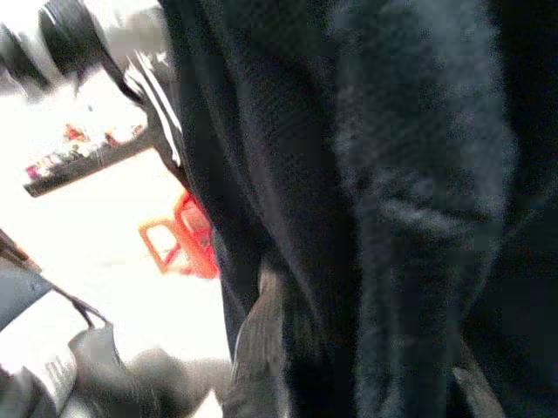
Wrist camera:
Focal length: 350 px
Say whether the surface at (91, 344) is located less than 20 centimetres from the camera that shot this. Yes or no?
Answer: no
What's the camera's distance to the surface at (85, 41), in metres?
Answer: 0.278 metres
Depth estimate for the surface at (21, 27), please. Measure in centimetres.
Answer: 25.9 centimetres
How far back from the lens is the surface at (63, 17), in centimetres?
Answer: 26.7 centimetres
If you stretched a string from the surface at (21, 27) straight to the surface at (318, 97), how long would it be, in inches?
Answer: 12.0 inches
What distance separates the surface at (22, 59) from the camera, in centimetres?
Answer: 26.7 centimetres
